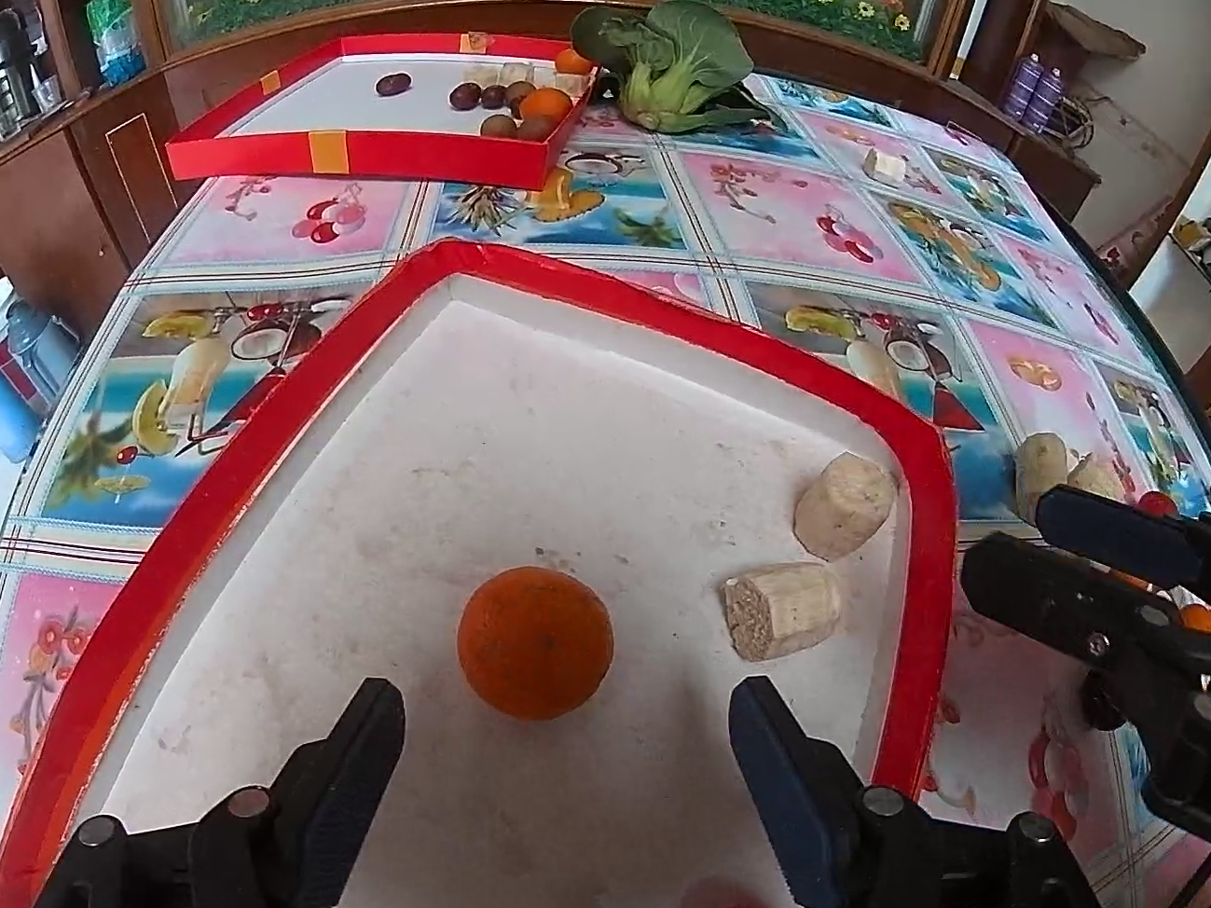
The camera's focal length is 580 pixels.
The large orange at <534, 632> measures 35mm across.
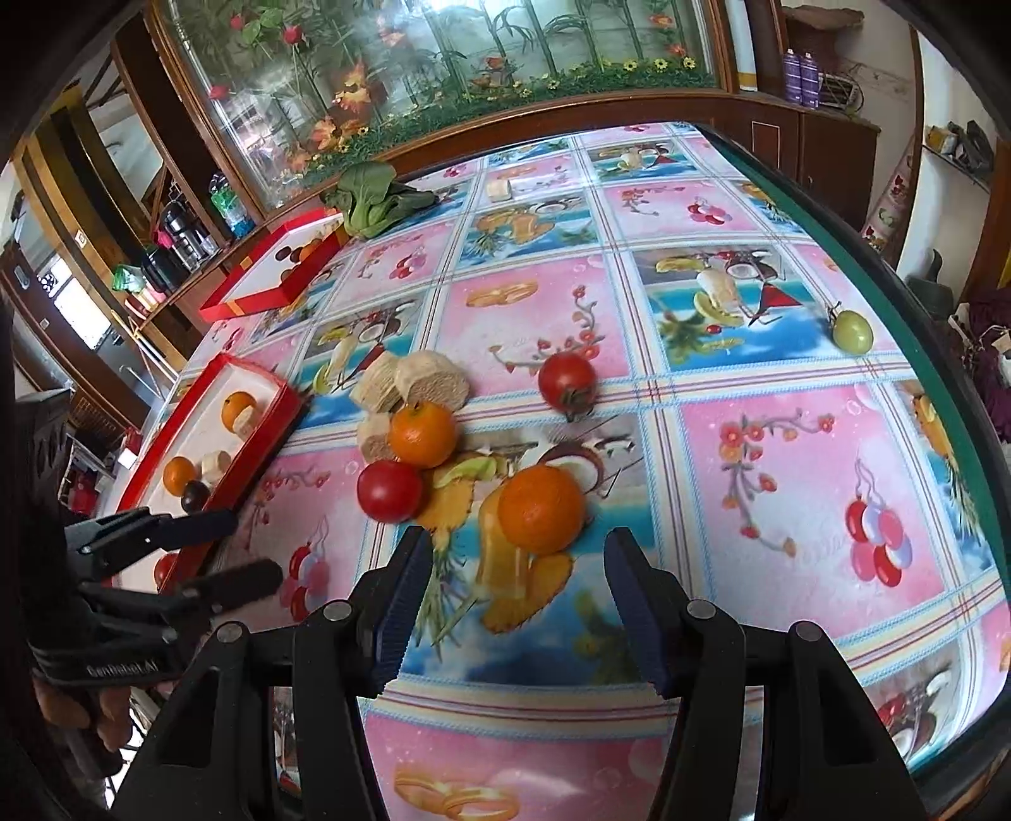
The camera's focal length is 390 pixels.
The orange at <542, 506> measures 33mm across.
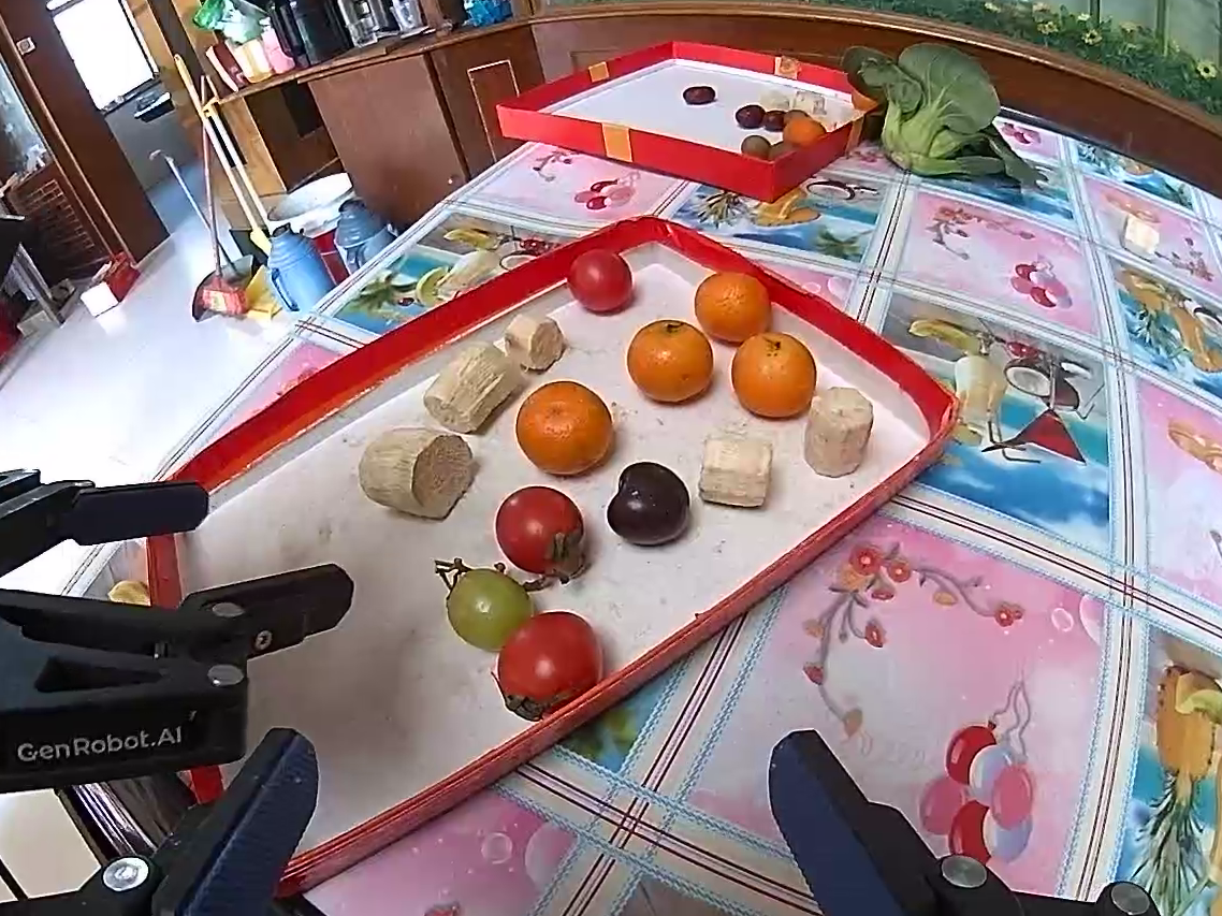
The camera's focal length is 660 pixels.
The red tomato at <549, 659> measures 31mm across.
